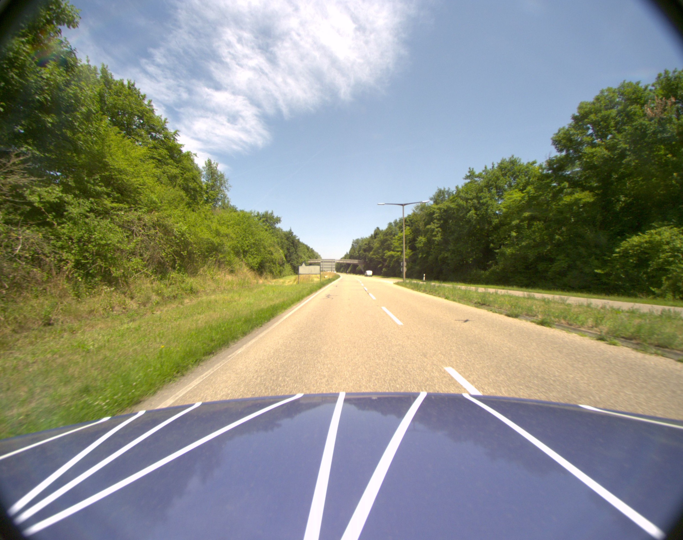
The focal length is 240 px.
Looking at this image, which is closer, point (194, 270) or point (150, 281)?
point (150, 281)

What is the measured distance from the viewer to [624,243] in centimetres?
1531

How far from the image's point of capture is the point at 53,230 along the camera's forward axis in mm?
8033

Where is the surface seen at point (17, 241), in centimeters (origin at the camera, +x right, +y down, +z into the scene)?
(-895, -87, 660)

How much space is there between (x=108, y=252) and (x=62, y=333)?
312 cm

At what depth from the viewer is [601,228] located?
67.7 feet

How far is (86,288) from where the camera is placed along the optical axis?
7.97m

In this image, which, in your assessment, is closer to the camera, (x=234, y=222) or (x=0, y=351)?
(x=0, y=351)

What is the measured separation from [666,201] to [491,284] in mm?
14024

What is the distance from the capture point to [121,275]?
8.44 m

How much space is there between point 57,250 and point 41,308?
7.07 ft

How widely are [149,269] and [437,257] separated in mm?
38789

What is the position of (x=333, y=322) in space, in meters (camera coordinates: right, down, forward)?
(-0.30, 1.60, 7.71)

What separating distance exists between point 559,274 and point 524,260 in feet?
16.1

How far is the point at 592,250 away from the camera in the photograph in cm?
1803

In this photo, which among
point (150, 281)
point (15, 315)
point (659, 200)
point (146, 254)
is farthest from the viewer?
point (659, 200)

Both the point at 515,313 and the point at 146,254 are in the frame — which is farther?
the point at 146,254

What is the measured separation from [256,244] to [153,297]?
52.3ft

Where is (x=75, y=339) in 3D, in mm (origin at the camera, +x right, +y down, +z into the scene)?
(-6774, 1691, 6071)

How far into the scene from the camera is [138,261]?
1044cm

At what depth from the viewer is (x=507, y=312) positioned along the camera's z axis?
8.24m

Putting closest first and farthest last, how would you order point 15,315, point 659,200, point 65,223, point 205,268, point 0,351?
1. point 0,351
2. point 15,315
3. point 65,223
4. point 205,268
5. point 659,200

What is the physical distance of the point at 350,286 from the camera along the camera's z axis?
2404cm
